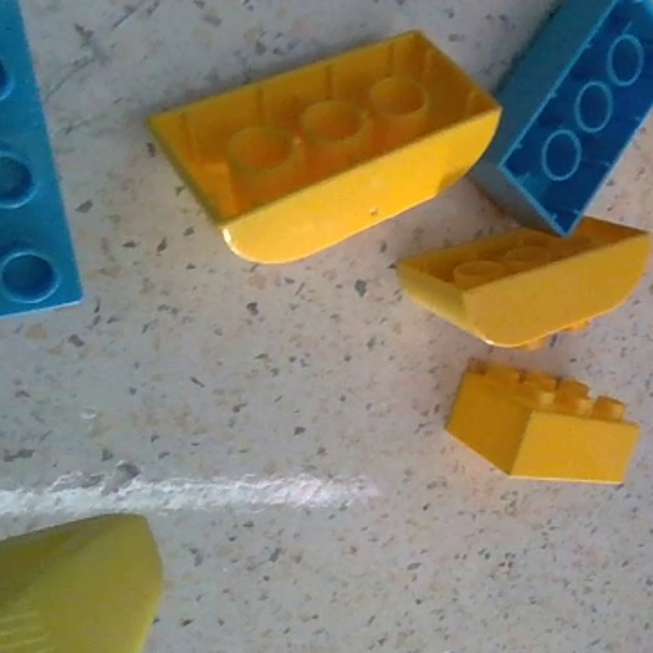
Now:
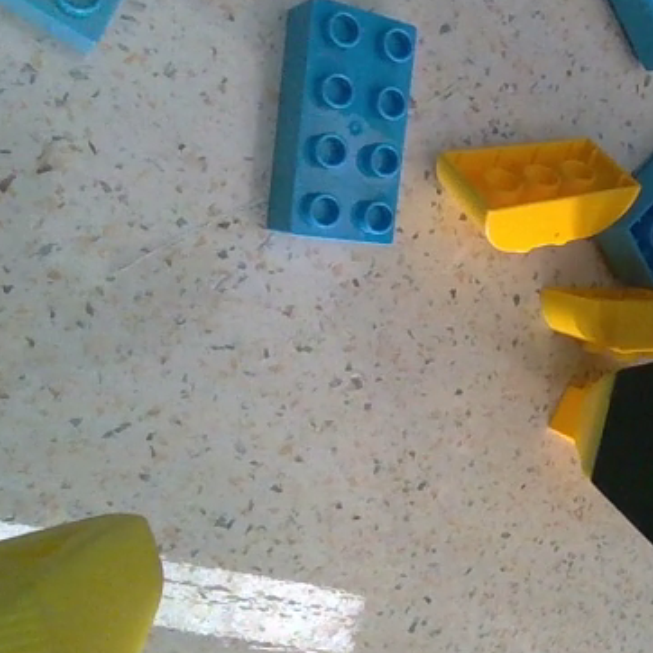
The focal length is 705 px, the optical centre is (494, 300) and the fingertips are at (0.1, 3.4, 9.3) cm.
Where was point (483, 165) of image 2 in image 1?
[228, 126]
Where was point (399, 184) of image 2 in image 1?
[82, 190]
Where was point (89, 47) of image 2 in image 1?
out of view
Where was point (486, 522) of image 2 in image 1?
[382, 562]
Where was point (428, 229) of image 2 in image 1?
[181, 230]
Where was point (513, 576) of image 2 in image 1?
[435, 603]
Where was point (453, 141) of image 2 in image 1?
[187, 83]
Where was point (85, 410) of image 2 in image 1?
out of view
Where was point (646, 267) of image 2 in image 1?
[542, 211]
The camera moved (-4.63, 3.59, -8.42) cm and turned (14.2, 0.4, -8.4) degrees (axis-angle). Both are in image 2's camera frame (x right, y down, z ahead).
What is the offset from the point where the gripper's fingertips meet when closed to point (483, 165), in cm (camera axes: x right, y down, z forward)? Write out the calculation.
Match in image 1: (228, 126)
Lens distortion: small
With the camera's turn undone = (228, 126) rotated by (-14.2, -0.4, 8.4) degrees = (247, 268)
Parallax in x = 247 - 483 = -236 px
Pixels from centre = 247 - 494 = -247 px
Depth = (focal length * move right - pixels from centre * move ahead) / parallax = (705 * (-4.63) - (-247) * (-8.42)) / (-236) = (-3264.15 - 2079.74) / (-236) = -5343.89 / (-236) = 22.6 cm
Right of the camera = (x - centre x) * depth / focal length = (483 - 494) * 22.6 / 705 = -0.4 cm
Down from the camera = (y - centre y) * depth / focal length = (165 - 300) * 22.6 / 705 = -4.3 cm
Offset = (right, down, depth) - fingertips = (-0.4, -4.3, 22.6) - (0.1, 3.4, 9.3) = (-0.5, -7.7, 13.3) cm
Would the fingertips close on that exact spot? no
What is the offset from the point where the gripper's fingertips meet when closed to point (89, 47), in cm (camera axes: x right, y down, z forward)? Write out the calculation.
Match in image 1: out of view, so can't triangulate
Estimated depth: about 15.9 cm
Right of the camera: about -9.3 cm
Down from the camera: about -5.8 cm
Offset = (right, down, depth) - fingertips = (-9.3, -5.8, 15.9) - (0.1, 3.4, 9.3) = (-9.4, -9.2, 6.6) cm
Would the fingertips close on that exact spot? no
